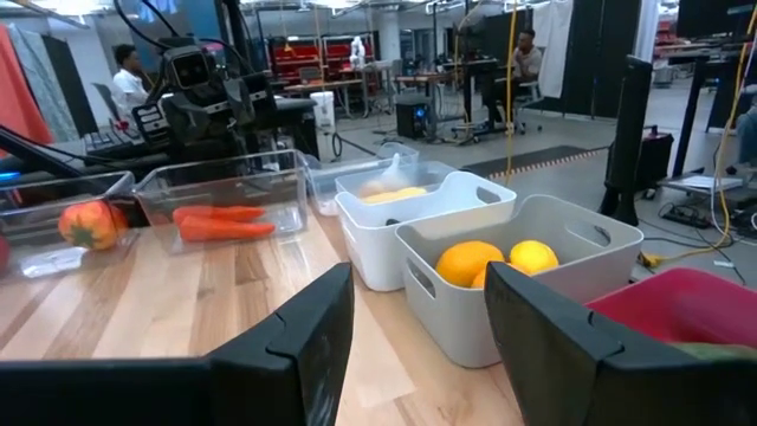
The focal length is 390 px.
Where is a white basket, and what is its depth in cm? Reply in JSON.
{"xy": [466, 193], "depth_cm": 53.8}
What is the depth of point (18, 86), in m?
3.272
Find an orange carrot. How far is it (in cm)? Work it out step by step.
Position in the image: (198, 228)
Edges: (179, 228), (275, 228)
Apparent size = 275 - 179 = 96 px
True size ≈ 13.6 cm
Depth = focal length · true size / apparent size = 390 · 13.6 / 96 = 55.2 cm
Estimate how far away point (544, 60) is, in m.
5.682
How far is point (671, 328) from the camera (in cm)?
30.8
